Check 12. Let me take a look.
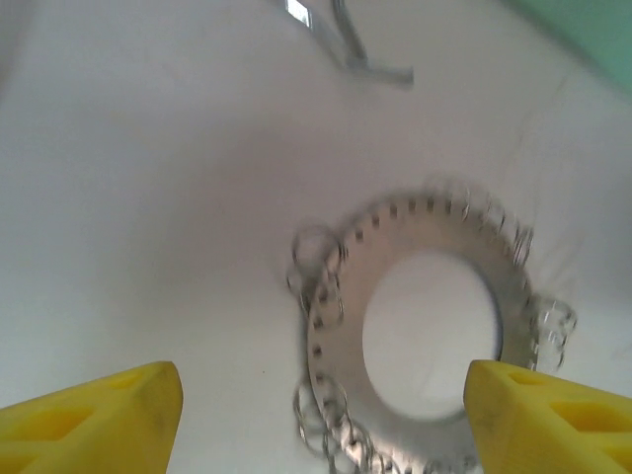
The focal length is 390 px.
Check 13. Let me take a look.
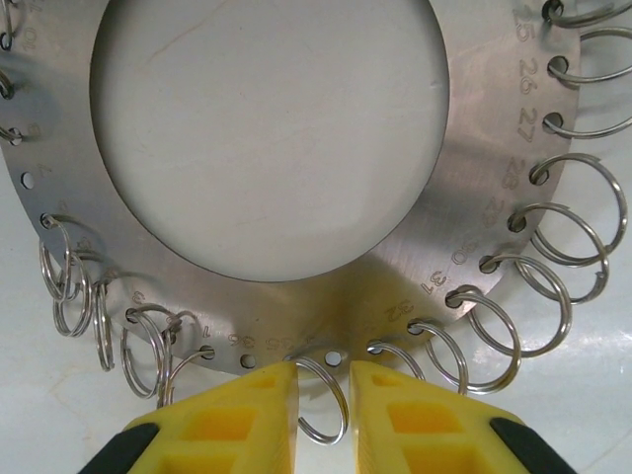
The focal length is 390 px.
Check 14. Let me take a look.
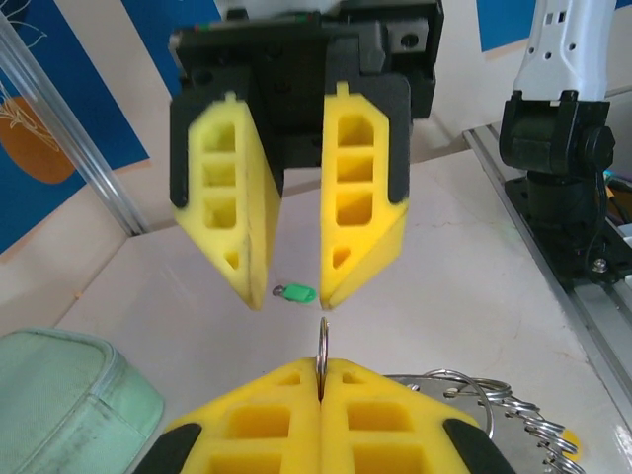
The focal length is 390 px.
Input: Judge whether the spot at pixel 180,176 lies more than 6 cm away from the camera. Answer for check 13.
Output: Yes
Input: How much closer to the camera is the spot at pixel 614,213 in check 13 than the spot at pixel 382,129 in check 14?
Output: 2.6 cm
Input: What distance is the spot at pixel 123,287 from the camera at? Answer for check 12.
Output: Around 14.7 cm
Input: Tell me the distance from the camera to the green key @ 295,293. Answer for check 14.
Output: Around 48.2 cm
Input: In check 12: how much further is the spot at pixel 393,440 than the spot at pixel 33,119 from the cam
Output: Around 3.8 cm
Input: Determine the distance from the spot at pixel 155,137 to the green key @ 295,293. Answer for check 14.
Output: Around 49.2 cm
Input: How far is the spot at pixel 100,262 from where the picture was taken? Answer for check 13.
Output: Around 10.7 cm
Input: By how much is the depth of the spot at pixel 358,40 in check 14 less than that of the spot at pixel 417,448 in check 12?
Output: 6.4 cm
